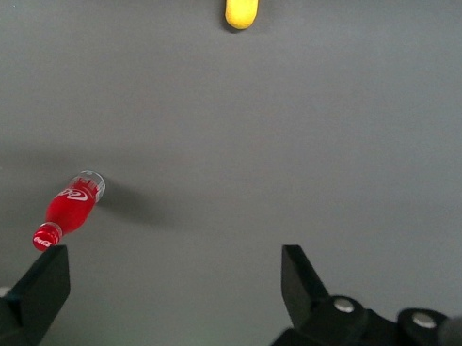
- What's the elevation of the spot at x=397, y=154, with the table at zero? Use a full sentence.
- The spot at x=397, y=154 is 0.0 centimetres above the table.
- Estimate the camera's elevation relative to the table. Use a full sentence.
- The camera is 57.4 centimetres above the table.
